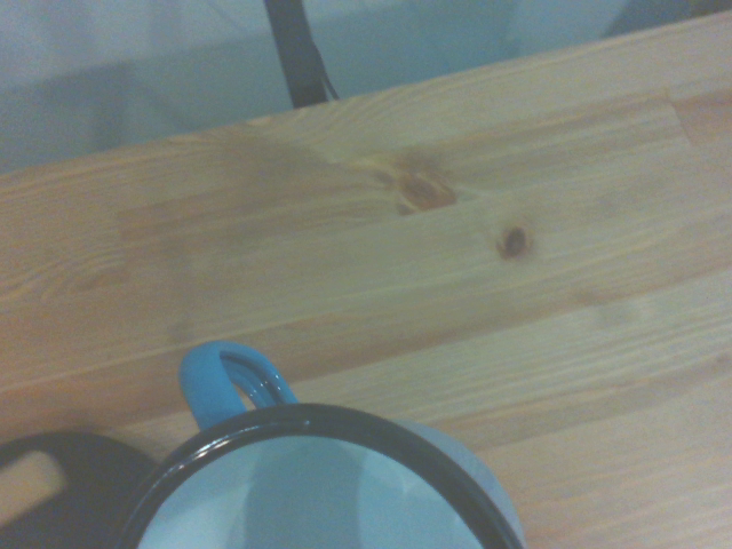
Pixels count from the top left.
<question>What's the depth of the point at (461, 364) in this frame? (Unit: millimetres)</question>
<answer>Roughly 385 millimetres from the viewpoint.</answer>
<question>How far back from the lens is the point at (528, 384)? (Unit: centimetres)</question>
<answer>The camera is 38.1 centimetres from the point at (528, 384).</answer>
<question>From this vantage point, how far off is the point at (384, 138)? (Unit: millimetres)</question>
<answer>That's 433 millimetres.</answer>
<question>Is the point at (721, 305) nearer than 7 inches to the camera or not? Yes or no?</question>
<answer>no</answer>
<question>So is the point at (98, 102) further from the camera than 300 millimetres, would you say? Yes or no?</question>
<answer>yes</answer>
